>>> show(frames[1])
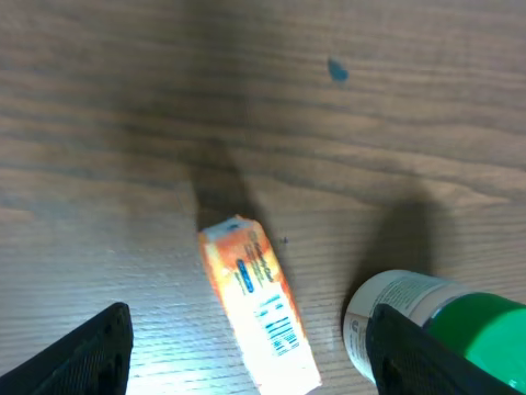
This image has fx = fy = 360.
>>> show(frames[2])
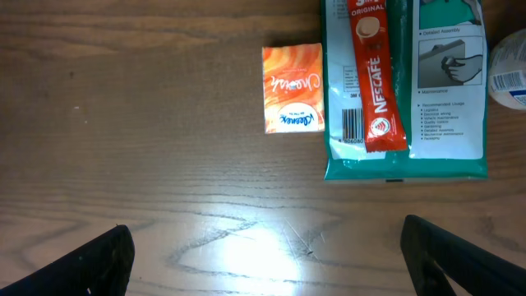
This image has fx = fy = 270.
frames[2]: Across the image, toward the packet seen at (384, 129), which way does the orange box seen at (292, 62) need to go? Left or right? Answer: Right
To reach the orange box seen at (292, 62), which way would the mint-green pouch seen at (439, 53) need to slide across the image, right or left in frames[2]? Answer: Left
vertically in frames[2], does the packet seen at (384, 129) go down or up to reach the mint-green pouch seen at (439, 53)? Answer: Up
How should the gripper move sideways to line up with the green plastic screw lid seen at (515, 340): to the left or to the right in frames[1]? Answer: Right
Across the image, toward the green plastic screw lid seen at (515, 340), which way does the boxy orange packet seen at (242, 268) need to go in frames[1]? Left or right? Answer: Right
